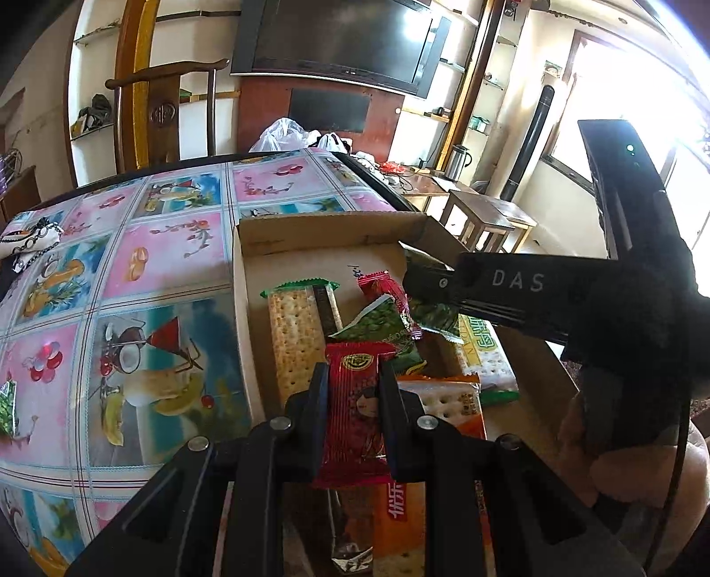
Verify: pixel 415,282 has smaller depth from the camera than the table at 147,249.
yes
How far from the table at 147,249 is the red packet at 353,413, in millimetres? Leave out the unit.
269
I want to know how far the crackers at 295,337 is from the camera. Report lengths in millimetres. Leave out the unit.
167
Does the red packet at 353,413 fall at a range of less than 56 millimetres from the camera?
no
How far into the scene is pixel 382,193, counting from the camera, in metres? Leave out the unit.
0.410
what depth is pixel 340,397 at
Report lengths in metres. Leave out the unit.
0.102
